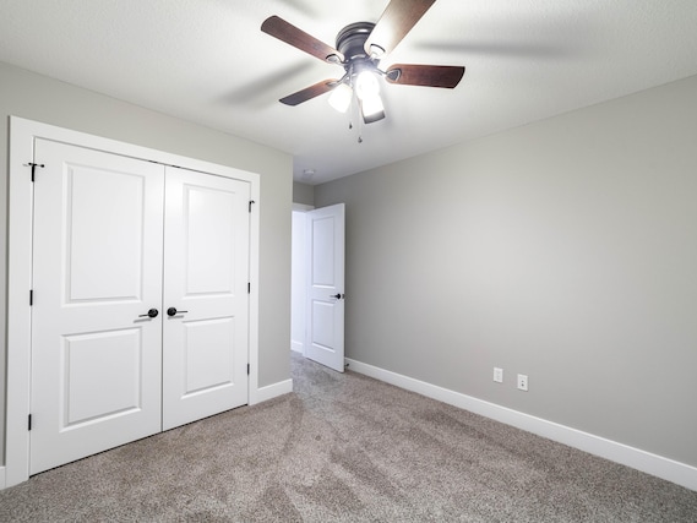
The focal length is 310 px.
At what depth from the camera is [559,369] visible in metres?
2.45

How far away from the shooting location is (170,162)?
7.84 feet

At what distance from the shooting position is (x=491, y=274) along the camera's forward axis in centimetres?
281

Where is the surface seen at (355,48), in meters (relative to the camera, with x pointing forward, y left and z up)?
(1.50, -0.03, 1.02)

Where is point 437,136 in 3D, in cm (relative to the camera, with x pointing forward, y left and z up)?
(286, -79, 112)

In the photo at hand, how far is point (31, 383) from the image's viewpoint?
1.81m

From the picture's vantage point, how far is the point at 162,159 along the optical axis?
234 cm

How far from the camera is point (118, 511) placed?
1567mm

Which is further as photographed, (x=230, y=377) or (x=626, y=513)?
(x=230, y=377)

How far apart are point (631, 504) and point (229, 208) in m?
3.29

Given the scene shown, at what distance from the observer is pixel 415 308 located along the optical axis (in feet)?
10.9

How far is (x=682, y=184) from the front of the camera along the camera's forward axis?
6.62 feet

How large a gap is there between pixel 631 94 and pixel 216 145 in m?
3.06

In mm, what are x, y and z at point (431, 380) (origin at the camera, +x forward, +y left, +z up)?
(3192, -824, -1189)

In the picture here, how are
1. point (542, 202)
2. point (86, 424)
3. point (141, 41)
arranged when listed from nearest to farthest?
point (141, 41) → point (86, 424) → point (542, 202)

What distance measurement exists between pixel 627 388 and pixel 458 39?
2421 mm

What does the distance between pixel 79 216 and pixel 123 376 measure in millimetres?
1146

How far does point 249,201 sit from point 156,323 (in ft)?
4.22

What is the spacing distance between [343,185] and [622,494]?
3598 mm

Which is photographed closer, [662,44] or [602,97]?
[662,44]

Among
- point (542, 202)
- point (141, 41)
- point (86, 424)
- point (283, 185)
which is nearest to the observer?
point (141, 41)

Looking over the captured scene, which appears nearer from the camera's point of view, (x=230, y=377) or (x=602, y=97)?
(x=602, y=97)

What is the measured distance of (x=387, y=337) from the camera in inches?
141
